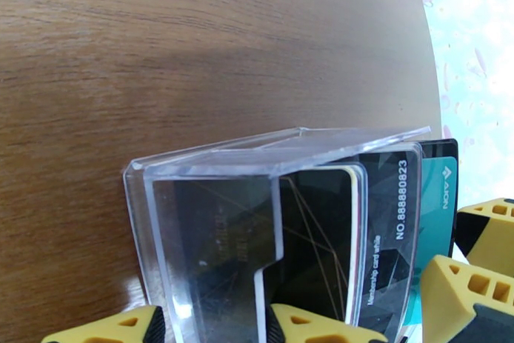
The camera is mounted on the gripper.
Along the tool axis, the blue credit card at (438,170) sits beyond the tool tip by 30 mm.
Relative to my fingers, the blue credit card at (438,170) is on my right.
